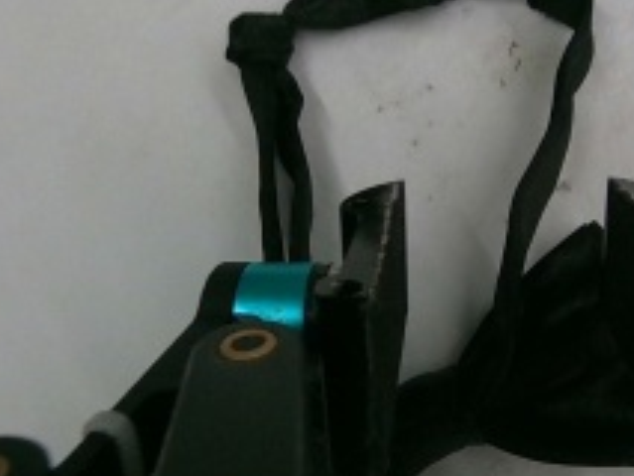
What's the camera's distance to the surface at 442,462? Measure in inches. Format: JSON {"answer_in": 4.8}
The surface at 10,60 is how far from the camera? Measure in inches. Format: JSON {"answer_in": 6.8}
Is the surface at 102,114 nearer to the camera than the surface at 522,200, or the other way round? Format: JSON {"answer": "surface at 522,200"}
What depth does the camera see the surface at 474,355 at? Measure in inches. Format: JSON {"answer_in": 4.7}
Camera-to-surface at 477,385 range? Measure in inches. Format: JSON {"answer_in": 4.5}
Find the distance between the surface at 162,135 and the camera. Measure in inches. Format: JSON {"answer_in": 6.2}
